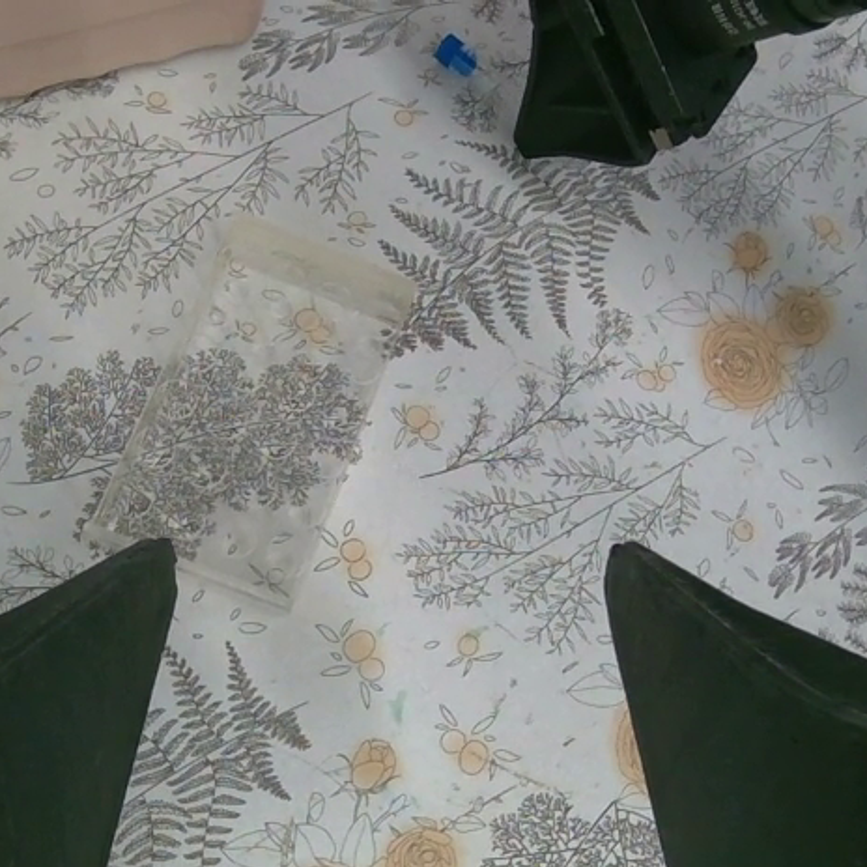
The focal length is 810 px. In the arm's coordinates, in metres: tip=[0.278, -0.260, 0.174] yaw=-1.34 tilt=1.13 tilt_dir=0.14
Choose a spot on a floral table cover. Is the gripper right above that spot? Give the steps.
Floral table cover: at (798, 354)
Spot straight below the gripper: (320, 609)
Offset right in the picture ~ 0.218 m
Offset up in the picture ~ 0.119 m
Picture right, in the arm's axes = (cos(yaw), sin(yaw)) = (cos(-1.34), sin(-1.34)) = (0.229, -0.973)
Picture up, in the arm's axes = (-sin(yaw), cos(yaw)) = (0.973, 0.229)
Move = offset right * picture right + offset up * picture up = 0.218 * (0.229, -0.973) + 0.119 * (0.973, 0.229) = (0.166, -0.185) m
Goal = tip + move = (0.278, -0.260) + (0.166, -0.185) = (0.444, -0.445) m
Distance to move = sqrt(0.166**2 + (-0.185)**2) = 0.249 m
Lined up (within 0.02 m)? 0.249 >= 0.02, so no
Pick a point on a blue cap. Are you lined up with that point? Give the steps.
Blue cap: at (451, 55)
Spot straight below the gripper: (320, 609)
Offset right in the picture ~ 0.052 m
Offset up in the picture ~ 0.247 m
Picture right, in the arm's axes = (cos(yaw), sin(yaw)) = (cos(-1.34), sin(-1.34)) = (0.229, -0.973)
Picture up, in the arm's axes = (-sin(yaw), cos(yaw)) = (0.973, 0.229)
Move = offset right * picture right + offset up * picture up = 0.052 * (0.229, -0.973) + 0.247 * (0.973, 0.229) = (0.252, 0.006) m
Goal = tip + move = (0.278, -0.260) + (0.252, 0.006) = (0.530, -0.254) m
Distance to move = sqrt(0.252**2 + 0.006**2) = 0.252 m
Lined up (within 0.02 m)? 0.252 >= 0.02, so no
